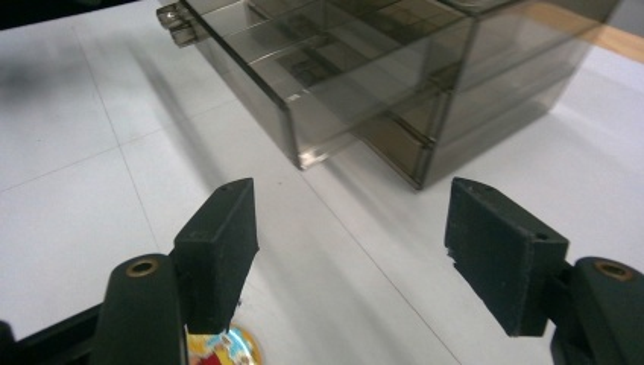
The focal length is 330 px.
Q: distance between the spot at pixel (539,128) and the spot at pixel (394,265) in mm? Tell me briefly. Just about 153 millimeters.
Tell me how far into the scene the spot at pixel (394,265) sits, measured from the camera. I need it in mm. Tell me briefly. 169 millimeters, roughly.
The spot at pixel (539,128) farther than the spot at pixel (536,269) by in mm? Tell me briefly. Around 163 millimeters deeper.
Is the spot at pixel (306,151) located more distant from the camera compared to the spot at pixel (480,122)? no
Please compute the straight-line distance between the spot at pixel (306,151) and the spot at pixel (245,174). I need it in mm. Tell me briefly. I'd say 101 millimeters.
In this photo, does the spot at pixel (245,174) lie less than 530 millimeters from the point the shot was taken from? yes
